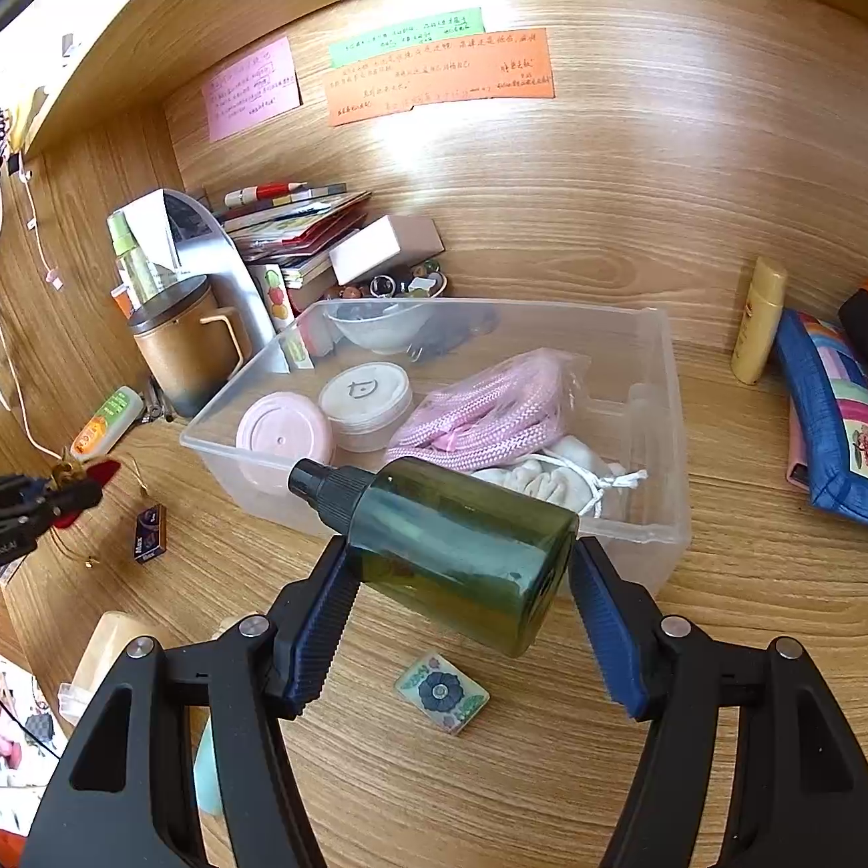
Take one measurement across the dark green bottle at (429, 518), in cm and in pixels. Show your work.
True size ≈ 3.8 cm
Endpoints: (394, 599), (451, 470)
Apparent size = √((451 − 394)² + (599 − 470)²) = 141 px
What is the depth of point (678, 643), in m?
0.066
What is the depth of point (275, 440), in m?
0.229
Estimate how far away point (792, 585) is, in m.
0.164
